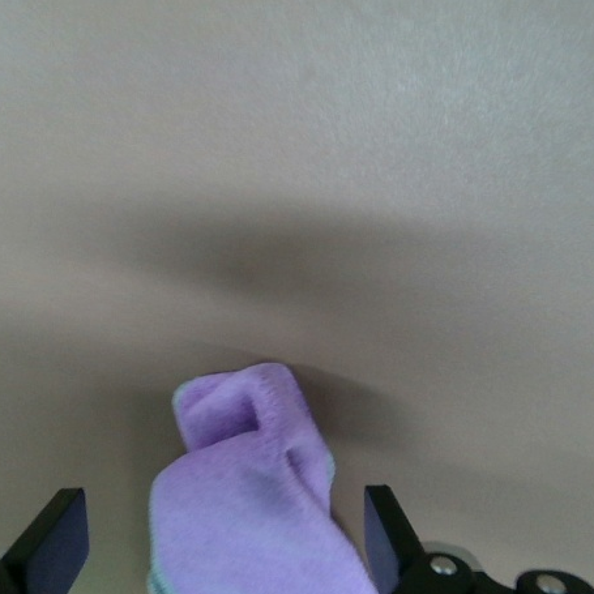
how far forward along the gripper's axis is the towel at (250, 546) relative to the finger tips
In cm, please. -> ~6.2 cm
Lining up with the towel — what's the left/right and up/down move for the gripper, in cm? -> 0.7 cm right, then 5.6 cm down
